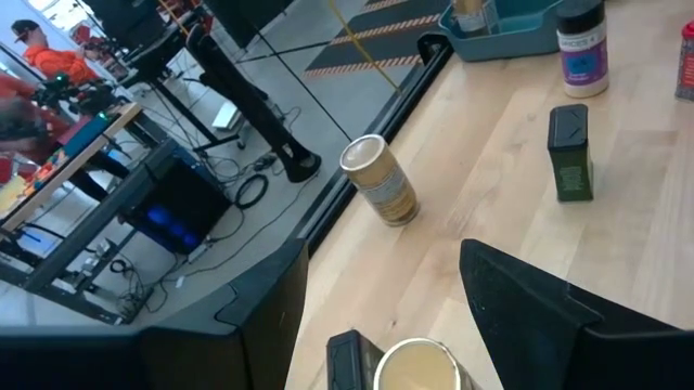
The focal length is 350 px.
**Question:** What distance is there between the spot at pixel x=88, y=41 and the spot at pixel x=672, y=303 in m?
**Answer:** distance from the spot at pixel x=88, y=41 to the spot at pixel x=672, y=303 is roughly 3.62 meters

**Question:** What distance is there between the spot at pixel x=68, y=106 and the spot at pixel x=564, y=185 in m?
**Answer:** distance from the spot at pixel x=68, y=106 to the spot at pixel x=564, y=185 is roughly 2.92 meters

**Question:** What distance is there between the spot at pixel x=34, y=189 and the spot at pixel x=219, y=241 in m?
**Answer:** distance from the spot at pixel x=34, y=189 to the spot at pixel x=219, y=241 is roughly 1.08 meters

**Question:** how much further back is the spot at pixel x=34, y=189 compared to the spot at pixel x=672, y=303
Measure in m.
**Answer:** The distance from the camera to the spot at pixel x=34, y=189 exceeds that to the spot at pixel x=672, y=303 by 1.76 meters.

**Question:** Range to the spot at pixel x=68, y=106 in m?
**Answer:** Seen from the camera, the spot at pixel x=68, y=106 lies at a depth of 2.31 meters.

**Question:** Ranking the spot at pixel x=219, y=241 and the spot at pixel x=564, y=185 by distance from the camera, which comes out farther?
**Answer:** Given the spot at pixel x=219, y=241 and the spot at pixel x=564, y=185, the farther one from the lens is the spot at pixel x=219, y=241.

